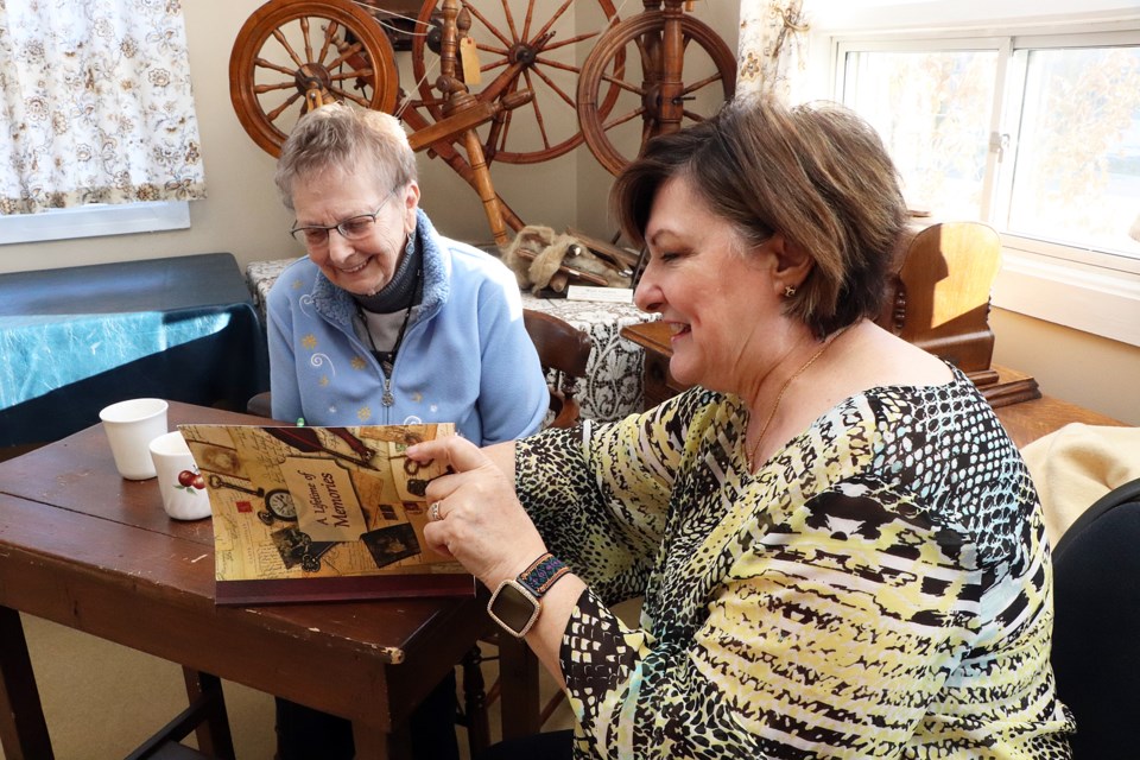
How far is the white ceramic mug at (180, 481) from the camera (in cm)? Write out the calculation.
Opposite edges: (168, 432), (190, 521)
Real size ≈ 12.2 cm
Size in the image = √((190 − 168)² + (521 − 432)²) = 92 px
Focal length ≈ 900 px
Distance = focal length × real size ÷ size in the image = 900 × 12.2 ÷ 92 = 119.3 cm
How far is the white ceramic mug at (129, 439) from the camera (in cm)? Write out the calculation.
Opposite edges: (133, 399), (133, 480)
Real size ≈ 11.9 cm
Size in the image = 480 − 399 = 81 px
Distance = focal length × real size ÷ size in the image = 900 × 11.9 ÷ 81 = 132.2 cm
